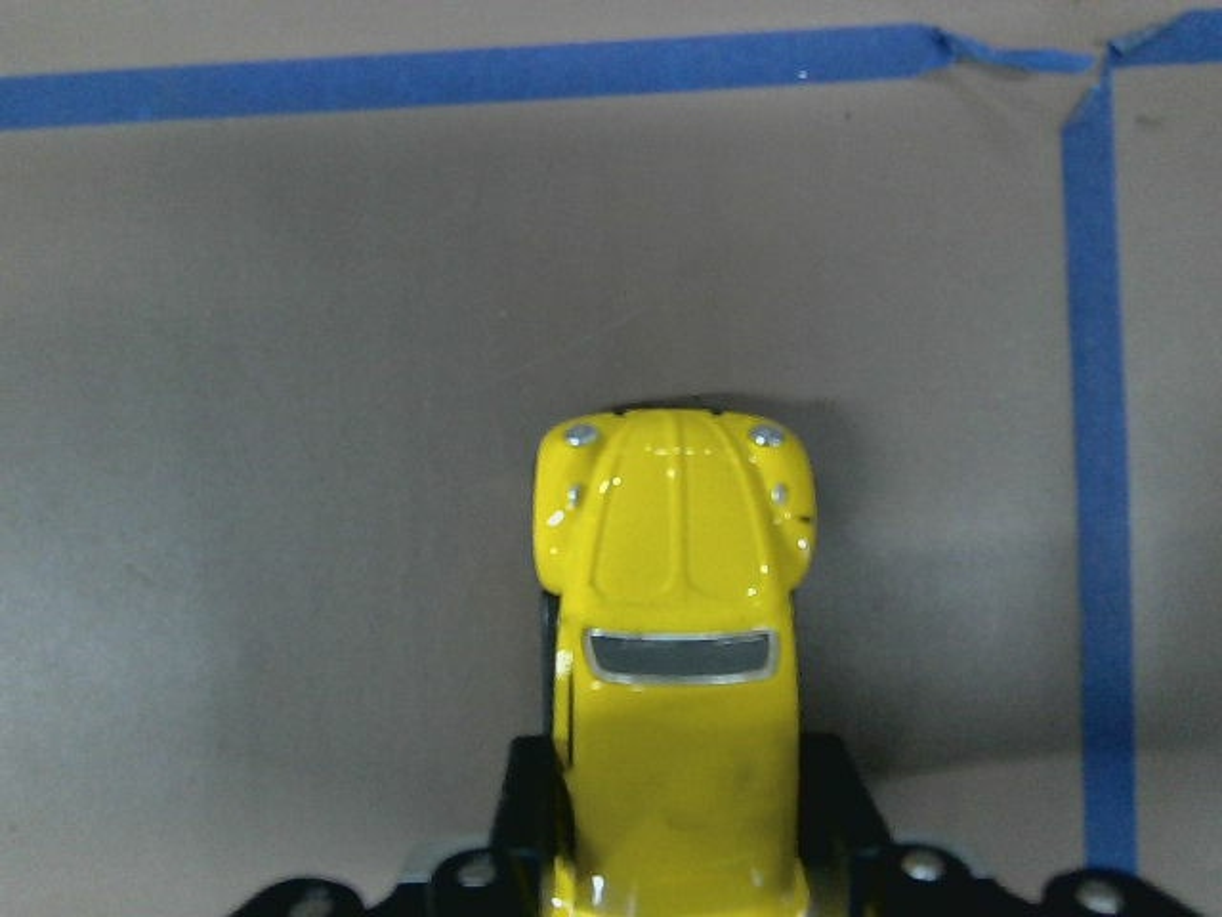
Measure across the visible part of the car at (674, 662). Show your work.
Real size ≈ 3.7 cm
Edges: (554, 662), (797, 662)
Size in the image = 797 − 554 = 243 px
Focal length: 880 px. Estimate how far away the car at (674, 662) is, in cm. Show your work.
Distance = focal length × real size ÷ size in the image = 880 × 3.7 ÷ 243 = 13.4 cm
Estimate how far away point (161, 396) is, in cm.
16.9
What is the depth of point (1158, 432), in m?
0.17
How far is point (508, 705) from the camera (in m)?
0.17
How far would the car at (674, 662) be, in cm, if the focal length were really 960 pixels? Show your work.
Distance = focal length × real size ÷ size in the image = 960 × 3.7 ÷ 243 = 14.6 cm
